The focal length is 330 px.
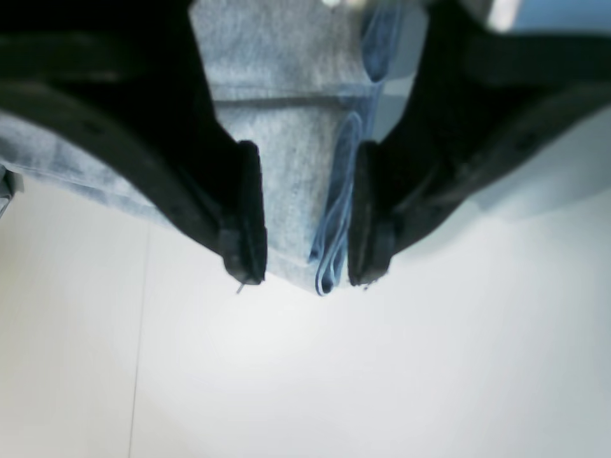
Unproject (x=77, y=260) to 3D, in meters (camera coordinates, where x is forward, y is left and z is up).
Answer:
(0.321, 0.213, -0.030)

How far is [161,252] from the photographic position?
0.25 metres

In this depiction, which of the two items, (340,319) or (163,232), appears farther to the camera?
(163,232)

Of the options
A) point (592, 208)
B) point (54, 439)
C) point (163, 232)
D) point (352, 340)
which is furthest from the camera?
point (54, 439)

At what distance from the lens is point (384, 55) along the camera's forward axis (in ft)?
0.49

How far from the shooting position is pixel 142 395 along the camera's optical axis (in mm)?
273

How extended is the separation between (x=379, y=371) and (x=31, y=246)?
1.298 feet

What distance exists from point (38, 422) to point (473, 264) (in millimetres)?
490

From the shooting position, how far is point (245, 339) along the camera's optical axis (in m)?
0.21

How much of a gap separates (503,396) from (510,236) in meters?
0.06

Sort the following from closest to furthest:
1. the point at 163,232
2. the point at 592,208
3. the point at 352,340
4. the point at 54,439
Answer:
the point at 592,208 → the point at 352,340 → the point at 163,232 → the point at 54,439

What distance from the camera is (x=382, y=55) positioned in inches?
5.93

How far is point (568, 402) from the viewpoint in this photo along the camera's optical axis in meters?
0.12

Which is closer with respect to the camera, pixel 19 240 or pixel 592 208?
pixel 592 208

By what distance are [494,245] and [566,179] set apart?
0.108ft

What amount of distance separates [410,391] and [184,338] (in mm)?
161

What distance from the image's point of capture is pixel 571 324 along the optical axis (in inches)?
4.86

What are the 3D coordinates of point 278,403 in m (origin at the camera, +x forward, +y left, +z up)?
(0.198, 0.016, -0.103)

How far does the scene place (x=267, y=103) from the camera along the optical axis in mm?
181

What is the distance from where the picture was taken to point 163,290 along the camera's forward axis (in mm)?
254

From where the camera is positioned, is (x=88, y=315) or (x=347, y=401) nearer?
(x=347, y=401)

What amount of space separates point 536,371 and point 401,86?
128mm

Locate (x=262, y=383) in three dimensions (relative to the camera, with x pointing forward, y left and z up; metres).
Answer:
(0.204, 0.027, -0.095)
